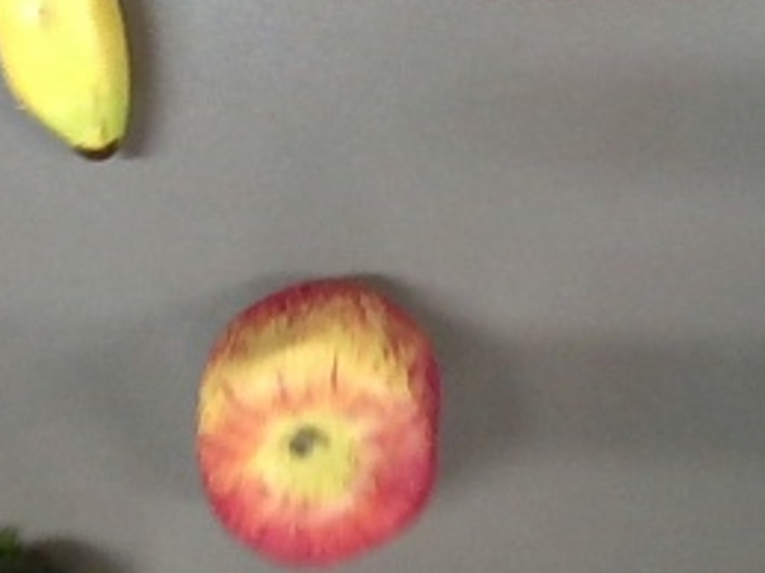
(1) Locate the apple and estimate the distance from the camera (centimetres).
Solution: (320, 420), 29.4 centimetres
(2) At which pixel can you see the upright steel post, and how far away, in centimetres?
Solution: upright steel post not visible
